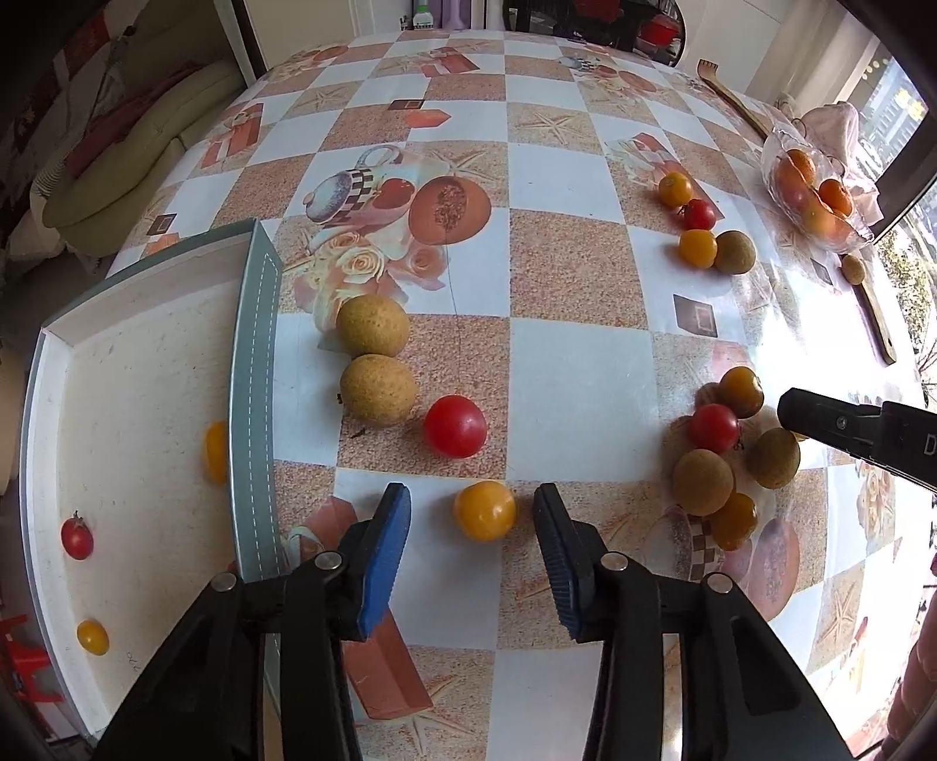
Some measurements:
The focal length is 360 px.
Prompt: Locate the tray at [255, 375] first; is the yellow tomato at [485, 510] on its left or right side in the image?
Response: Right

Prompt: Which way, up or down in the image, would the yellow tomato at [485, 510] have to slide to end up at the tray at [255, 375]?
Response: Up

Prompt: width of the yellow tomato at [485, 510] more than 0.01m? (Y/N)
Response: Y

